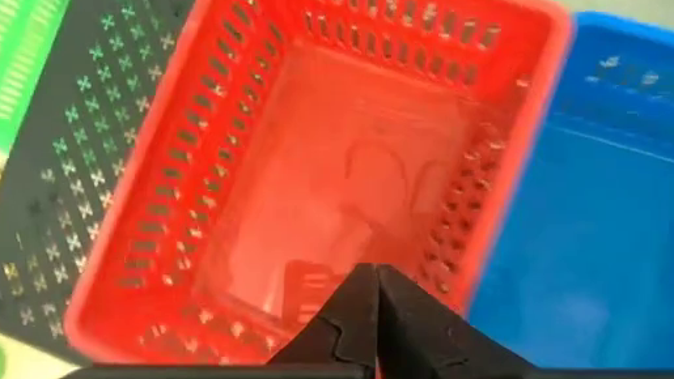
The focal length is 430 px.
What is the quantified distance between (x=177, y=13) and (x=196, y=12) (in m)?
0.076

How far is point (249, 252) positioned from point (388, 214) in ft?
0.203

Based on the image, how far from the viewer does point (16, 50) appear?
33.7 cm

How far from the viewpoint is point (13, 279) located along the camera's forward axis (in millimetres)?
196

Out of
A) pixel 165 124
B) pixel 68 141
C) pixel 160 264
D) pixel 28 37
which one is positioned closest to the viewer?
pixel 165 124

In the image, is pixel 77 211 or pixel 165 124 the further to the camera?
pixel 77 211

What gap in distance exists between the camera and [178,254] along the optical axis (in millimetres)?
167

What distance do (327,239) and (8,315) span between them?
6.08 inches

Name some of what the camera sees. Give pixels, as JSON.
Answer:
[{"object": "blue basket", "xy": [639, 218]}]

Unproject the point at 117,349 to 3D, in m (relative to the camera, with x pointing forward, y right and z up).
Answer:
(0.132, -0.070, -0.051)

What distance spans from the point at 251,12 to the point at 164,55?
62mm

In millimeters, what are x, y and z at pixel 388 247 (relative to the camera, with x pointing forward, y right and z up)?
(176, 21, -24)

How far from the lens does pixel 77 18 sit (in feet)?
0.674

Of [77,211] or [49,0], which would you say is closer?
[77,211]

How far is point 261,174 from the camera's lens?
0.611 ft

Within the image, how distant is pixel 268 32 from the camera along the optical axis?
0.173 meters

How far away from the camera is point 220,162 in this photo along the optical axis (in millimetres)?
174

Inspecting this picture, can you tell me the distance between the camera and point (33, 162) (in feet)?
0.658
